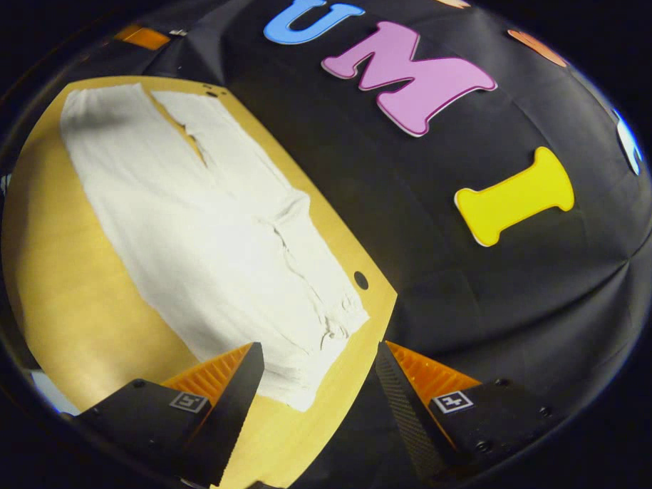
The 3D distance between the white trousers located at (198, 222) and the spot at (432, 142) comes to 49 centimeters.
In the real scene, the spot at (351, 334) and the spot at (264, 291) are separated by 20 centimeters, point to point.
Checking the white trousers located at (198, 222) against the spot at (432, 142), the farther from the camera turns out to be the spot at (432, 142).
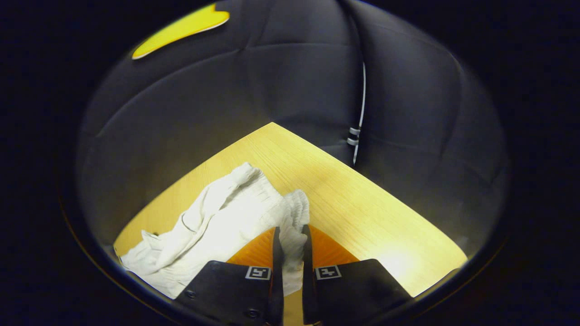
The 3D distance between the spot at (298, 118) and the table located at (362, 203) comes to 31 centimeters.
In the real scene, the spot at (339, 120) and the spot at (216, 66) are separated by 36 centimeters, point to point.
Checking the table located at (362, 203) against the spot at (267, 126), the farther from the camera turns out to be the spot at (267, 126).
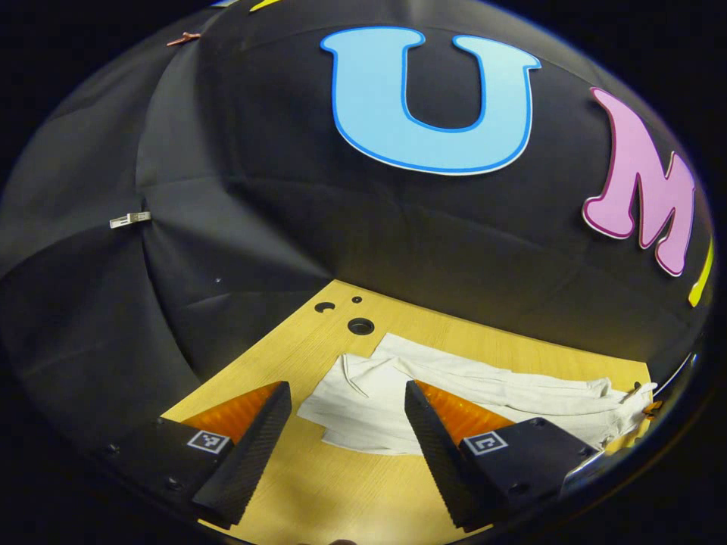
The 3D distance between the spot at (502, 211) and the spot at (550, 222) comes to 9 centimeters.
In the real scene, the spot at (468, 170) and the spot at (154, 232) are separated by 70 centimeters, point to point.
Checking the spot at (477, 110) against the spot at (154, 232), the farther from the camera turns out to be the spot at (154, 232).
